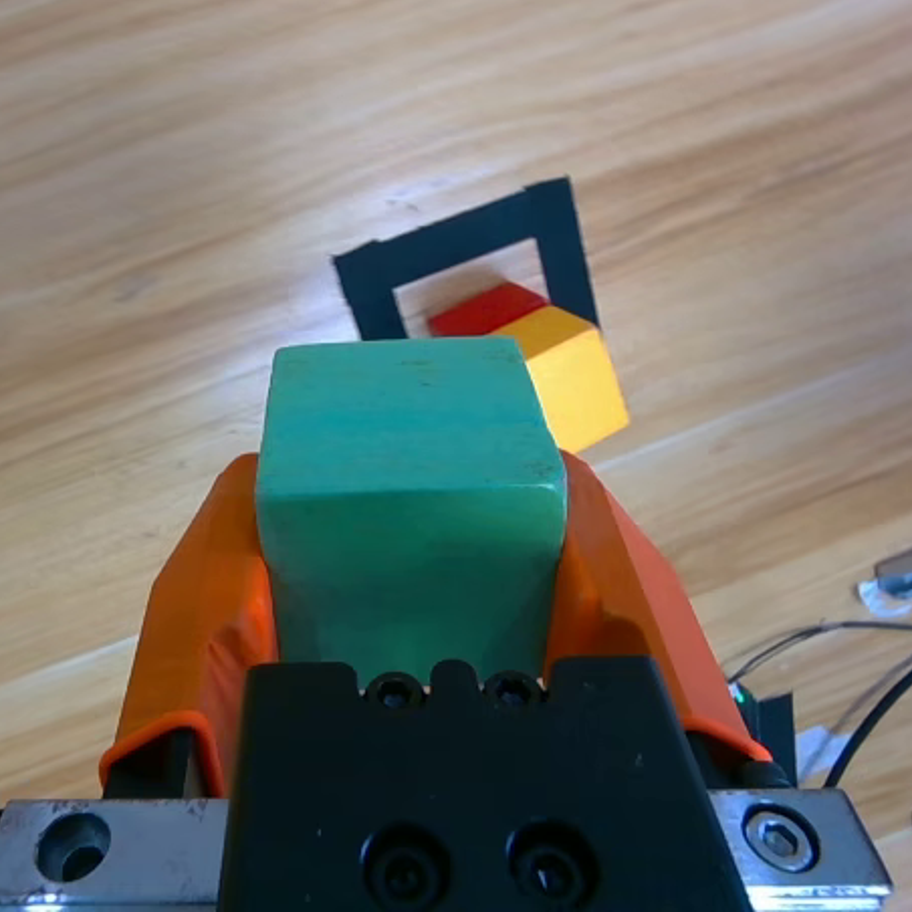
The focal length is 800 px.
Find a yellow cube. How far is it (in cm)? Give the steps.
Pixel: (576, 378)
Edge pixels: (535, 313), (606, 435)
Size in the image = sqrt((606 - 535)^2 + (435 - 313)^2) = 141 px
True size: about 5.0 cm
Distance from the camera = focal length * true size / size in the image = 800 * 5.0 / 141 = 28.4 cm
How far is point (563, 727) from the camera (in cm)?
7.1
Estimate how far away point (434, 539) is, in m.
0.110
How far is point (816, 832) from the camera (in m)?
0.070
